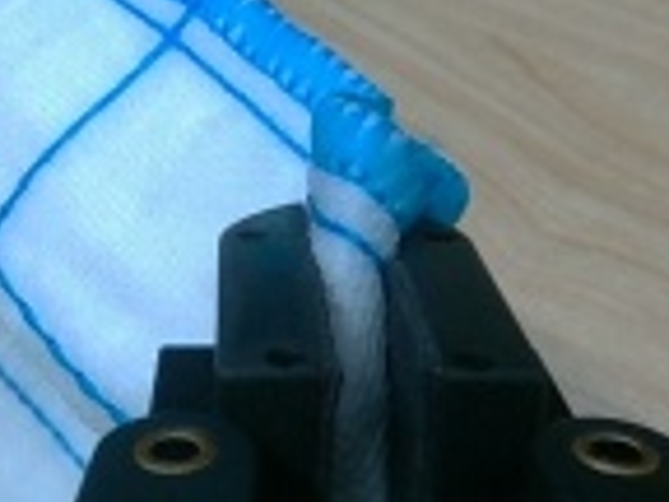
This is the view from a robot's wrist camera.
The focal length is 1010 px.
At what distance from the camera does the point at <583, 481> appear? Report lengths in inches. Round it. It's 3 in away.
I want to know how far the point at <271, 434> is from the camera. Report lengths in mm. Depth: 75 mm.
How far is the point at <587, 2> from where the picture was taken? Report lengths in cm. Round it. The camera is 28 cm from the point at <587, 2>.
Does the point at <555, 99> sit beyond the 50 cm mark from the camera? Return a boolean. False
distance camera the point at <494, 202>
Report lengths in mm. Depth: 233 mm.
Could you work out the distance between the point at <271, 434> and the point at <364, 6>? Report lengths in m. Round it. Looks like 0.23 m.
